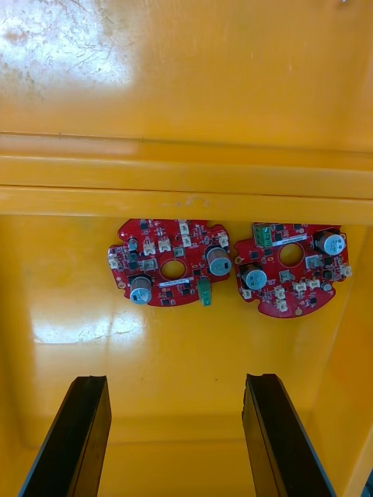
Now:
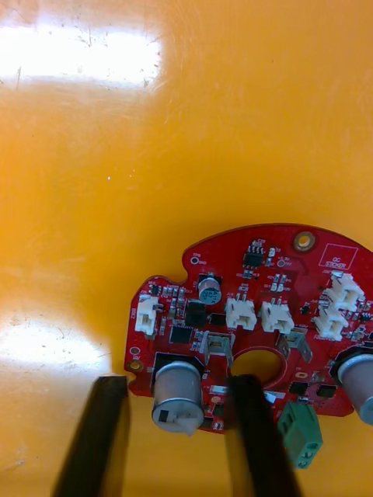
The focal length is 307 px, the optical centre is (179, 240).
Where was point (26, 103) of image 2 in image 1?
[73, 292]
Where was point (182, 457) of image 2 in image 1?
[150, 404]
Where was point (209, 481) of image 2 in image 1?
[164, 412]
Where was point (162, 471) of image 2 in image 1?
[143, 410]
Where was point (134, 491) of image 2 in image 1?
[133, 419]
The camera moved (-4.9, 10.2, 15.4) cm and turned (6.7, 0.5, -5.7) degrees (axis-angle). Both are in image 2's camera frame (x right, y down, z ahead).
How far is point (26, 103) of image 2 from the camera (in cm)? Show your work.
Same point in image 1: (73, 292)
Lens distortion: small
Without the rotation = (73, 292) rotated by (-6.7, -0.5, 5.7) degrees = (61, 319)
Disparity in y = 319 − 103 = 216 px
Pixels from centre = 319 − 240 = 79 px
Depth = (focal length × move down − pixels from centre × move ahead) ÷ disparity = (307 × 10.2 − 79 × 15.4) ÷ 216 = (3131.4 − 1216.6) ÷ 216 = 1914.8 ÷ 216 = 8.9 cm
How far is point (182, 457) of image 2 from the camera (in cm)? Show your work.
Same point in image 1: (150, 404)
Lens distortion: small
Without the rotation = (150, 404) rotated by (-6.7, -0.5, 5.7) degrees = (126, 449)
Disparity in x = 126 − 182 = -56 px
Pixels from centre = 126 − 179 = -53 px
Depth = (focal length × move right − pixels from centre × move ahead) ÷ disparity = (307 × (-4.9) − (-53) × 15.4) ÷ (-56) = (-1504.3 − (-816.2)) ÷ (-56) = -688.1 ÷ (-56) = 12.3 cm
